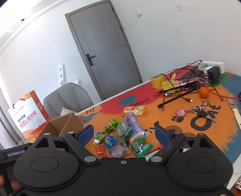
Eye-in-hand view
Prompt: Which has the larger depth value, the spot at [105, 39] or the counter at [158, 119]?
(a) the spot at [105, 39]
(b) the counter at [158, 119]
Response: a

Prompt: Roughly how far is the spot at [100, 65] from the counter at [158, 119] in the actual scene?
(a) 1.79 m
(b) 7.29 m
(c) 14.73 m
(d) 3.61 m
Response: a

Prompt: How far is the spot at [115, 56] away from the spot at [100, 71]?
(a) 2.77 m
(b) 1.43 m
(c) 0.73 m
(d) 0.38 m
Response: d

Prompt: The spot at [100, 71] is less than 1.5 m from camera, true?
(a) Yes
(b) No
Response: b

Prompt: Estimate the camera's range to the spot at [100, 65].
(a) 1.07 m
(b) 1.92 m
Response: b

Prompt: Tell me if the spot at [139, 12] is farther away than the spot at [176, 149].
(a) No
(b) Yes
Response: b

